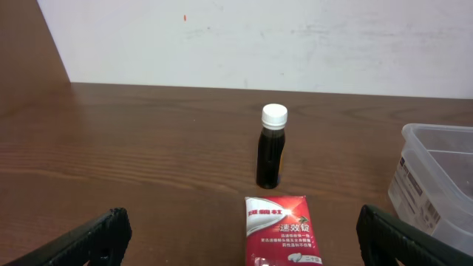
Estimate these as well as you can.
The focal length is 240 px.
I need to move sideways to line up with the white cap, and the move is 0.043m to the right.
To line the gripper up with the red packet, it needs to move 0.041m to the right.
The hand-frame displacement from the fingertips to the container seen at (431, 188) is 0.186m to the right, 0.075m down and 0.112m forward.
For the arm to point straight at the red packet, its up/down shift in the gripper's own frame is 0.119m down.
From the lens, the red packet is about 0.224m away.
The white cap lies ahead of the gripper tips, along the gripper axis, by 0.193m.
